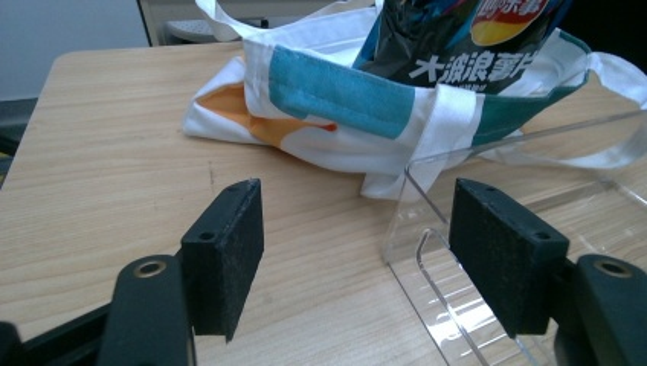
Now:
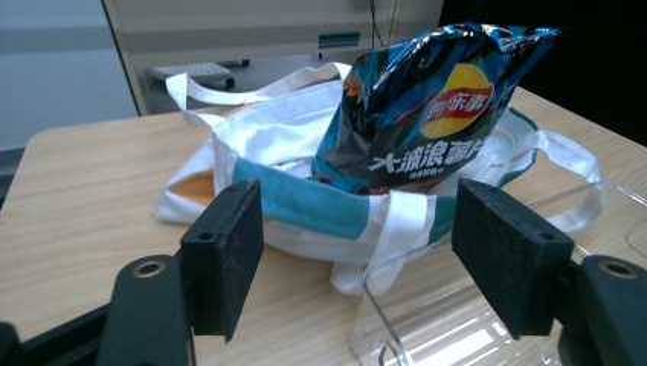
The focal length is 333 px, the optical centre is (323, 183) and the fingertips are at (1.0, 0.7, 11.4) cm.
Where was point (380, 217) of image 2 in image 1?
[424, 112]
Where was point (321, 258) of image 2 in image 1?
[352, 171]
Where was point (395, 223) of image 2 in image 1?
[442, 114]
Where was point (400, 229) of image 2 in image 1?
[447, 120]
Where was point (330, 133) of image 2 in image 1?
[365, 49]
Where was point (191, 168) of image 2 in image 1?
[220, 80]
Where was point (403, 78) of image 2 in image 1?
out of view
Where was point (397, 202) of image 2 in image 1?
[445, 93]
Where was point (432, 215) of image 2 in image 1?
[478, 117]
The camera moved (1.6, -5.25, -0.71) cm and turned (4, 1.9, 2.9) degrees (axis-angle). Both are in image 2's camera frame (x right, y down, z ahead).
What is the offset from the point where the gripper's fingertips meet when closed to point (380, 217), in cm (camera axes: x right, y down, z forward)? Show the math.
Match in image 1: (424, 112)
Lens distortion: small
Without the rotation = (424, 112) rotated by (-4, -1.9, -2.9) degrees = (408, 132)
Shift in y = 132 - 217 = -85 px
Pixels from centre = 132 - 183 = -51 px
Depth = (focal length · move down - pixels from centre · move ahead) / shift = (333 · (-5.25) - (-51) · (-0.71)) / (-85) = (-1748.25 - 36.21) / (-85) = -1784.46 / (-85) = 21.0 cm
Right of the camera = (x - centre x) · depth / focal length = (380 - 323) · 21.0 / 333 = 3.6 cm
Down from the camera = (y - centre y) · depth / focal length = (217 - 183) · 21.0 / 333 = 2.1 cm
Offset = (right, down, depth) - fingertips = (3.6, 2.1, 21.0) - (1.0, 0.7, 11.4) = (2.6, 1.4, 9.6) cm
Between the fingers? no
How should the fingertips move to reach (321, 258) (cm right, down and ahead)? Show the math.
Match in image 1: (352, 171)
Lens distortion: small
Without the rotation = (352, 171) rotated by (-4, -1.9, -2.9) degrees = (341, 193)
Shift in y = 193 - 258 = -65 px
Pixels from centre = 193 - 183 = 10 px
Depth = (focal length · move down - pixels from centre · move ahead) / shift = (333 · (-5.25) - 10 · (-0.71)) / (-65) = (-1748.25 - (-7.1)) / (-65) = -1741.15 / (-65) = 26.8 cm
Right of the camera = (x - centre x) · depth / focal length = (321 - 323) · 26.8 / 333 = -0.2 cm
Down from the camera = (y - centre y) · depth / focal length = (258 - 183) · 26.8 / 333 = 6.0 cm
Offset = (right, down, depth) - fingertips = (-0.2, 6.0, 26.8) - (1.0, 0.7, 11.4) = (-1.2, 5.3, 15.4) cm
Between the fingers? no
